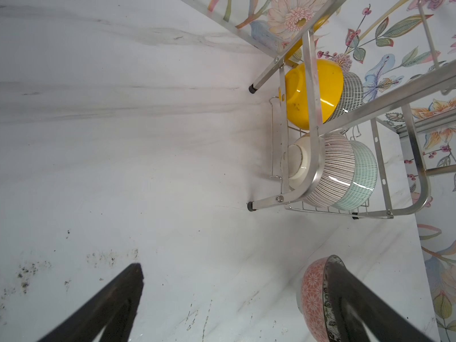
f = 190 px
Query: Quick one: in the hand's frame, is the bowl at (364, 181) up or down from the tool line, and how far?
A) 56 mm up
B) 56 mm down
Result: B) 56 mm down
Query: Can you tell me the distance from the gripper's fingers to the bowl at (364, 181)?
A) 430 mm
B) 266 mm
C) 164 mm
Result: B) 266 mm
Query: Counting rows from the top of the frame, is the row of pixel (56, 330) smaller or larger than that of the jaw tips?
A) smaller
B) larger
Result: B) larger
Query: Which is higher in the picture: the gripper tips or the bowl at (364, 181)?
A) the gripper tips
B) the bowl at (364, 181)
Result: B) the bowl at (364, 181)
